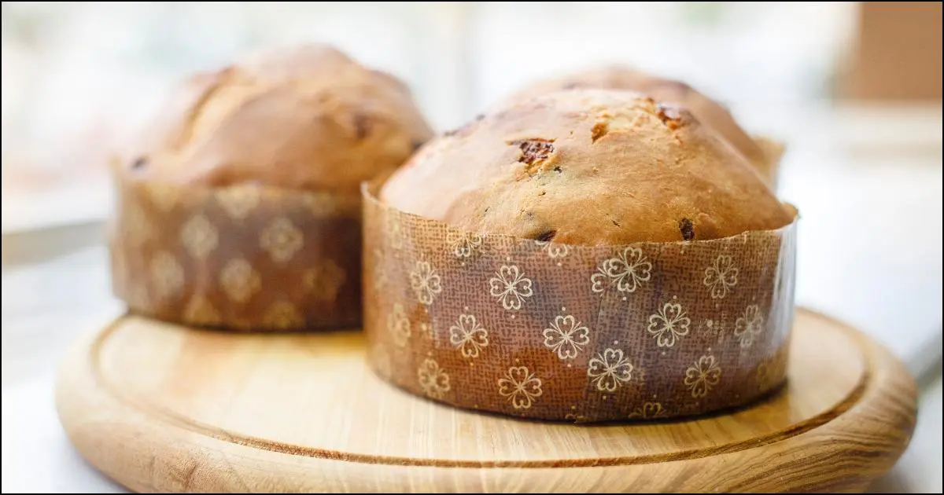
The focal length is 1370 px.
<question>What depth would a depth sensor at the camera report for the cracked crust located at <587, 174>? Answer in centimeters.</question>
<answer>55.2 centimeters</answer>
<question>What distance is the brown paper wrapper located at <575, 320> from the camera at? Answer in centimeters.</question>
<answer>53.3 centimeters</answer>
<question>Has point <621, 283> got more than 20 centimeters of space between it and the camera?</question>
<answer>Yes</answer>
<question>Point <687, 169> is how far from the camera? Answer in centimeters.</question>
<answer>56.1 centimeters</answer>
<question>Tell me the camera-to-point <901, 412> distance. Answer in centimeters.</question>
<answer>57.3 centimeters</answer>
